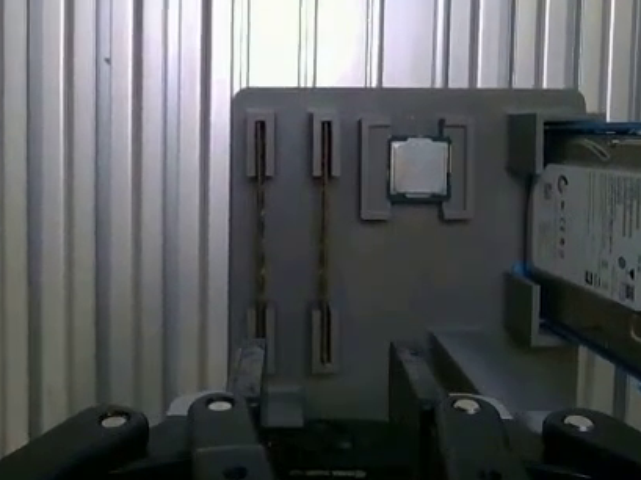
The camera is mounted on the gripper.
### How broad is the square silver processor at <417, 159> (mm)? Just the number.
35

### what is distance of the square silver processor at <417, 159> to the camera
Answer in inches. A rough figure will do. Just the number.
14

